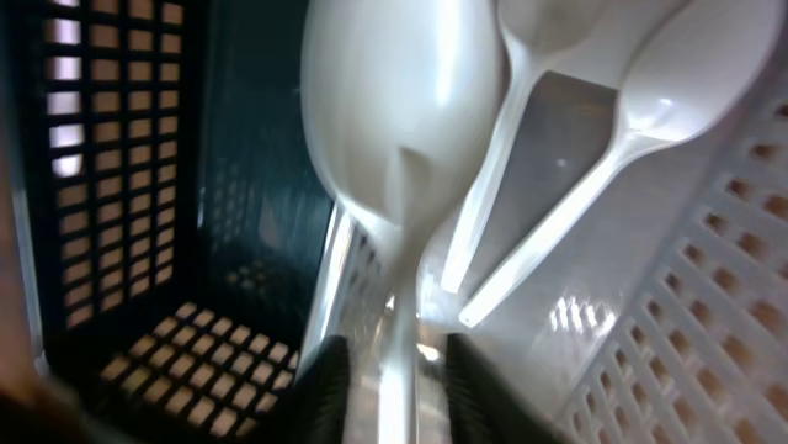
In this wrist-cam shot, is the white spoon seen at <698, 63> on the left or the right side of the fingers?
Right, judging by the image.
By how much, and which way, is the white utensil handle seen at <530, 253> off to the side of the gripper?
Just about 2.5 inches right.
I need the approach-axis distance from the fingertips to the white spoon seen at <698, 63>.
About 3.2 inches along the axis.
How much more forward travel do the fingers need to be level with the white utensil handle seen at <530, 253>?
3.5 inches or so.
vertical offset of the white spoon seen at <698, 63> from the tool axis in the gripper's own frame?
You'd move 2.5 inches up.
